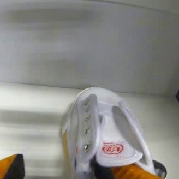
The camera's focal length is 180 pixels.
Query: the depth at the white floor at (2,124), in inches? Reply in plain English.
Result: In this image, the depth of the white floor at (2,124) is roughly 8.0 in.
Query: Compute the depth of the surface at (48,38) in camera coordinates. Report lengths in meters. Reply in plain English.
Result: The camera sees the surface at (48,38) at a depth of 0.232 m.
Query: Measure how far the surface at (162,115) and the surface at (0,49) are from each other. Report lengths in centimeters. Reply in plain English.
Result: A straight line from the surface at (162,115) to the surface at (0,49) would be 27.5 cm long.
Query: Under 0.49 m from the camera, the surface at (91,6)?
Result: yep
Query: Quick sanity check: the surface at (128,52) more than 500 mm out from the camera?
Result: nope
